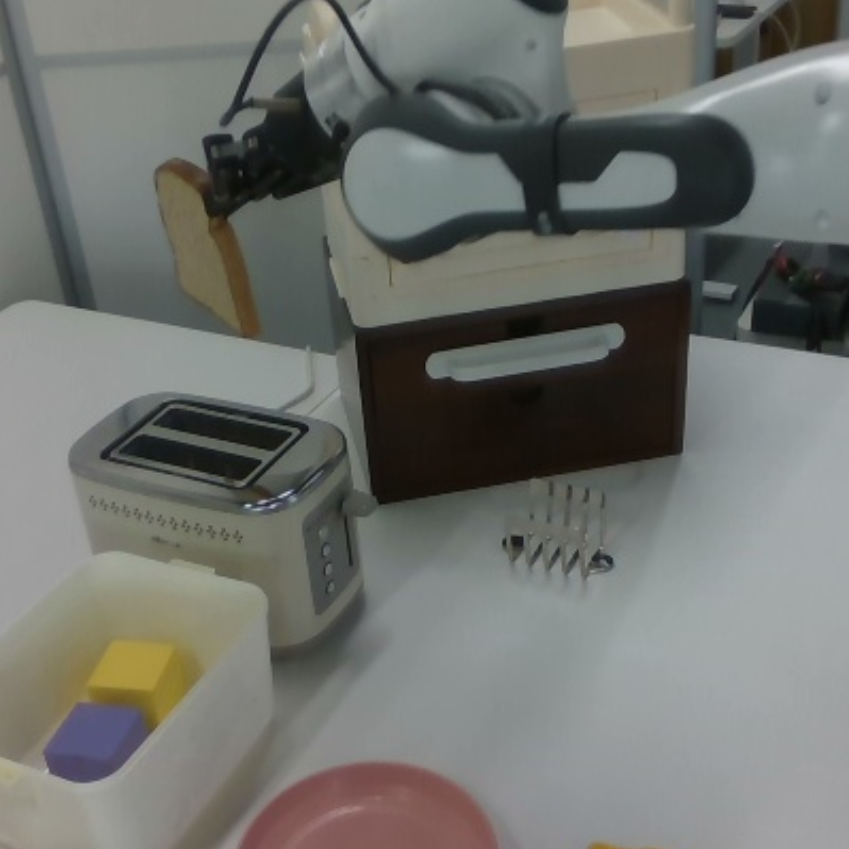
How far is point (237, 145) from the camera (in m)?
0.96
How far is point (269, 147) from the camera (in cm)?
95.0
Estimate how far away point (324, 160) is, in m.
0.94
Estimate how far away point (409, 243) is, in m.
0.78
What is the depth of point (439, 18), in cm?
80.4
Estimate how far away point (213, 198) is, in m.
1.03
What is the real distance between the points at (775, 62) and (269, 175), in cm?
41.0
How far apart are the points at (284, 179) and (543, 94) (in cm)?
26.2
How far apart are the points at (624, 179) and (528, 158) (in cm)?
5.7
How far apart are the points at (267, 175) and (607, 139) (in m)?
0.36
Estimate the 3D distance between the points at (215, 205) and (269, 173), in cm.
8.4
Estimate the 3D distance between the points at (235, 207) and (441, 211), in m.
0.34
